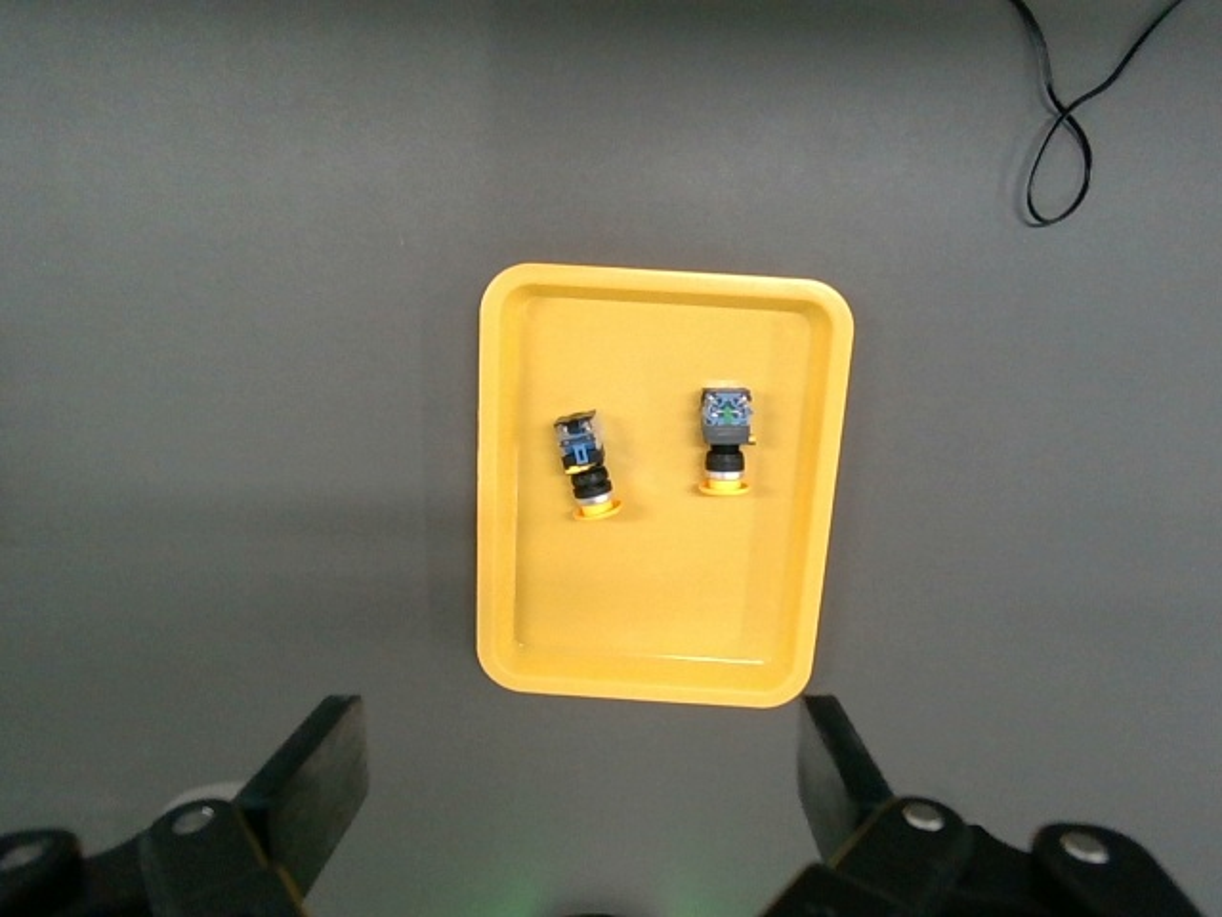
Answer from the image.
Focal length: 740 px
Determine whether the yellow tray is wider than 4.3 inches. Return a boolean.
True
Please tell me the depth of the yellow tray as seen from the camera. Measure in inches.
23.6
